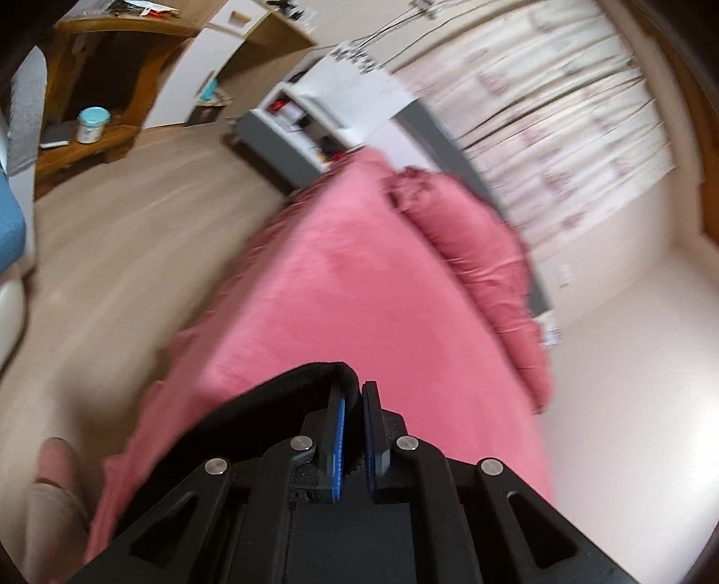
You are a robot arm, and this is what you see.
Which is farther away in this picture, the spot at pixel (457, 386) or the spot at pixel (361, 179)?
spot at pixel (361, 179)
Can you see whether the spot at pixel (314, 196) or the spot at pixel (420, 172) is farther from the camera?
spot at pixel (420, 172)
How far is the spot at pixel (336, 337) from me, looking through this camera, in centimeters?
31.6
I'd like the distance from the camera to the spot at pixel (268, 202). In centimeters, please.
112.9
Estimate the camera's range to the spot at pixel (299, 77). In centimeters, please.
114.5
What distance separates the spot at pixel (268, 202) from the spot at pixel (457, 386), in centimeters?
107.1
